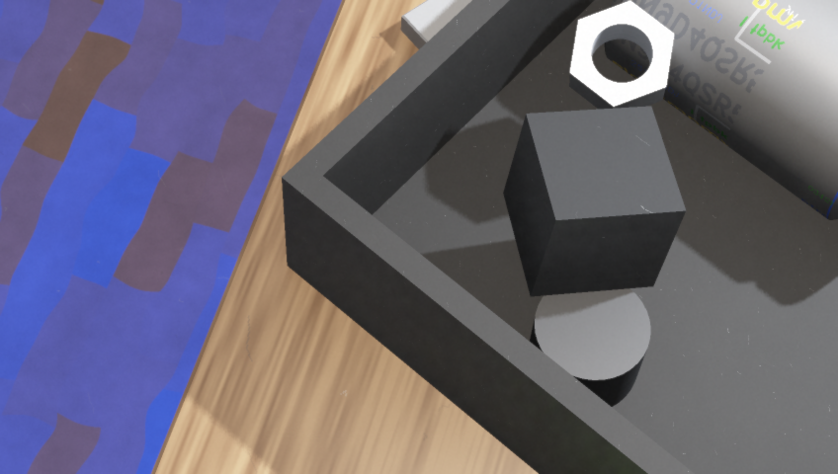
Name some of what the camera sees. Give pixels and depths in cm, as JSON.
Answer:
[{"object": "cube", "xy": [592, 200], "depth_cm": 66.4}]

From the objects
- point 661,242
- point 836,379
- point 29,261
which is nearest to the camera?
point 661,242

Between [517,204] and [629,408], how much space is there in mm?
95

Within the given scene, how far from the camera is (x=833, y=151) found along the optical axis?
0.707 meters

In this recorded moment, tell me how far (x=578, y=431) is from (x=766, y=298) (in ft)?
0.451

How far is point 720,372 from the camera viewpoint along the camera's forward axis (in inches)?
28.65

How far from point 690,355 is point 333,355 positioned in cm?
14.6

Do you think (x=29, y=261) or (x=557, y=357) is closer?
(x=557, y=357)

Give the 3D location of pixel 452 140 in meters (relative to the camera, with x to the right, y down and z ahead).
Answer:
(0.014, -0.042, 0.774)

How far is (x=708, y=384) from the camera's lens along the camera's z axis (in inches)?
28.55

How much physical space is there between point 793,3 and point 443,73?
144 millimetres

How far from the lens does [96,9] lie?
1.534 m

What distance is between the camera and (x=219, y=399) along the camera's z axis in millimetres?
717

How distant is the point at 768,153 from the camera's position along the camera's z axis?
2.387 feet

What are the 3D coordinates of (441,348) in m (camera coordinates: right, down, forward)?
(0.009, 0.043, 0.687)

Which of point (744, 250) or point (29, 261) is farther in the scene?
point (29, 261)

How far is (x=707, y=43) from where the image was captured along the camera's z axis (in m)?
0.723

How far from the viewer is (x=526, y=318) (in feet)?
2.414
